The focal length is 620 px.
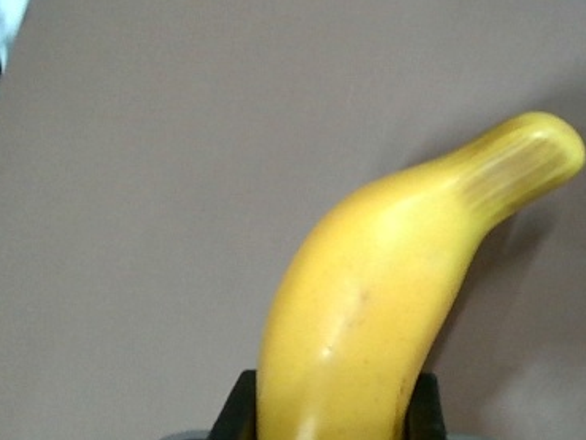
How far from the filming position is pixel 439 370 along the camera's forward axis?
0.173 meters

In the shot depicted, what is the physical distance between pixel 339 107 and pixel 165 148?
0.216 ft

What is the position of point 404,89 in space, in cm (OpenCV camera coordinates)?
(3.1, -3.7, 17.0)

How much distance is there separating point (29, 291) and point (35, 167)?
0.048 meters

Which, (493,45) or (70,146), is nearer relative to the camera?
(493,45)

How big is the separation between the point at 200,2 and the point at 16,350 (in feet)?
0.513

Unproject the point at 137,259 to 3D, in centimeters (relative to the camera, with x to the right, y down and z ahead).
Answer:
(-5.4, 1.4, 22.5)

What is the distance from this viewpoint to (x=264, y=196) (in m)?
0.197

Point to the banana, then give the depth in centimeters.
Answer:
[386, 316], 12.9 centimeters

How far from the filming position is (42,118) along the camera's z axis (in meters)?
0.242

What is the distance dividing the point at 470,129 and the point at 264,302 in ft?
0.280

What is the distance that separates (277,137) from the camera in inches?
7.57

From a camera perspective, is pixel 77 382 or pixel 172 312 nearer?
pixel 172 312

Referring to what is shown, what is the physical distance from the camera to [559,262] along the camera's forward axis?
0.503ft

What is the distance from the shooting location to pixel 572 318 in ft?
0.502

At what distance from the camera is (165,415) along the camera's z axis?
22.5 cm

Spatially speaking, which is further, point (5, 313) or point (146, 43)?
point (5, 313)

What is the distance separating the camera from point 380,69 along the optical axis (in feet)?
0.568
